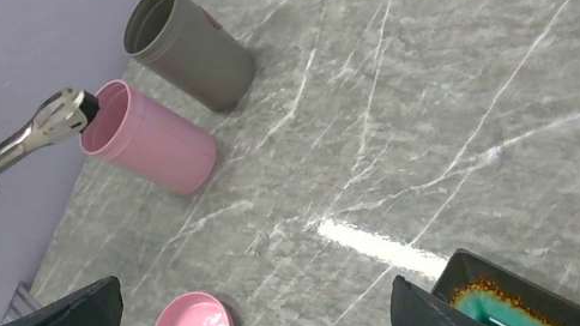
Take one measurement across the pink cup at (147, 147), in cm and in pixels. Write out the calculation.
Physical span ~ 9.3 cm
Edge pixels: (136, 172), (165, 108)
Span in pixels = sqrt((165 - 136)**2 + (172 - 108)**2) = 70 px
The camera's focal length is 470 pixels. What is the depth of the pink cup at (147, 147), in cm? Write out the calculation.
Depth = focal length * physical span / span in pixels = 470 * 9.3 / 70 = 62.4 cm
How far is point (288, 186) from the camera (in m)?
0.59
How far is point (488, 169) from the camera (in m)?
0.44
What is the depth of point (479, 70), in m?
0.48
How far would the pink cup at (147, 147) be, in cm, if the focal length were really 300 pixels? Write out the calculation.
Depth = focal length * physical span / span in pixels = 300 * 9.3 / 70 = 39.9 cm
